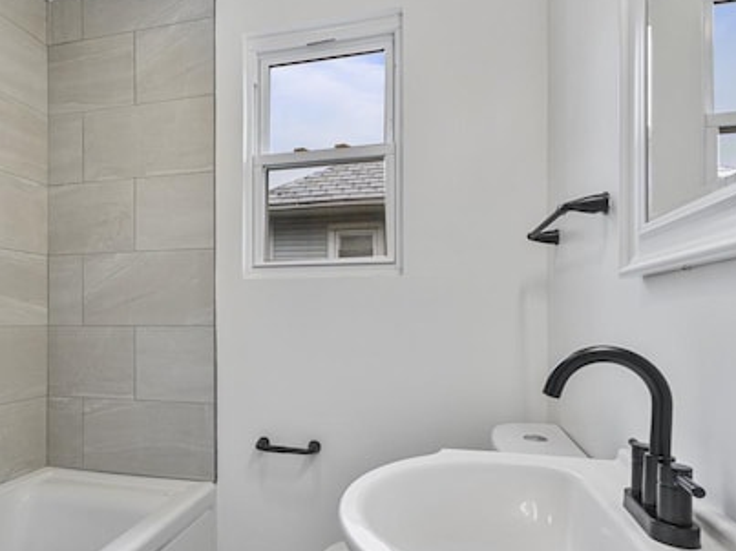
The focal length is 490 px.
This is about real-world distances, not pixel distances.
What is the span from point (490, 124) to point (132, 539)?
184 cm

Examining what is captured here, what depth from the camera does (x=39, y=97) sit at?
2071 millimetres

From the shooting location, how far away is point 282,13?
2.03 m

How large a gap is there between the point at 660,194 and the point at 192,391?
5.48ft

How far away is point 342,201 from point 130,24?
3.96 ft

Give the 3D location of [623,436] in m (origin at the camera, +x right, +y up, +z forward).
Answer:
(0.52, -0.34, 1.08)

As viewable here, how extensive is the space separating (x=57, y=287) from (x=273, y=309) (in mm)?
1019

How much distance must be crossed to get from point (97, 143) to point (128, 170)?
210 mm

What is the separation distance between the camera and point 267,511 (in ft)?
6.05

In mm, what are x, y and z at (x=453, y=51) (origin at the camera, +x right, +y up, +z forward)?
(289, 801, 1935)

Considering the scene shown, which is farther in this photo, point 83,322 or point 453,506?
point 83,322

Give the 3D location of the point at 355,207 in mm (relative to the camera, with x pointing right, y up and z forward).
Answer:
(-68, 271, 2043)

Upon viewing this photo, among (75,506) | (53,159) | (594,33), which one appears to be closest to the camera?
(594,33)

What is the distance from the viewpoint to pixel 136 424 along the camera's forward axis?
1.93 m

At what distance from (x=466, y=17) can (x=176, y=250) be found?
1404 millimetres

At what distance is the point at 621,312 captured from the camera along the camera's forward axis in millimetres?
1119

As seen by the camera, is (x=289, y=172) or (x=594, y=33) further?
(x=289, y=172)

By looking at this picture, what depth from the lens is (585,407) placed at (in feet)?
4.50

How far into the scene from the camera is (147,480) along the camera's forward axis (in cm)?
187

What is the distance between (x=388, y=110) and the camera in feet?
6.63

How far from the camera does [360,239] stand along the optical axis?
6.62 feet

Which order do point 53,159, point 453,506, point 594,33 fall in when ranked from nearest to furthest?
point 453,506, point 594,33, point 53,159
